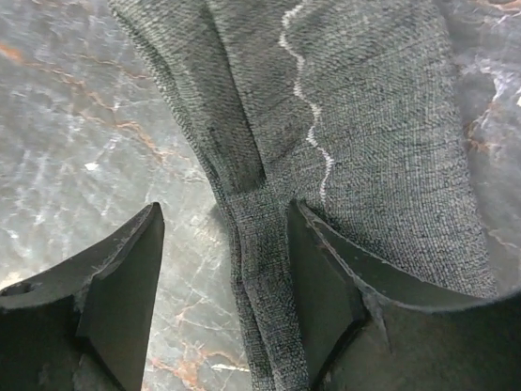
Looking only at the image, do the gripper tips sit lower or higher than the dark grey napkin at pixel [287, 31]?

lower

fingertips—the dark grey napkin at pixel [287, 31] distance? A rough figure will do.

68 mm

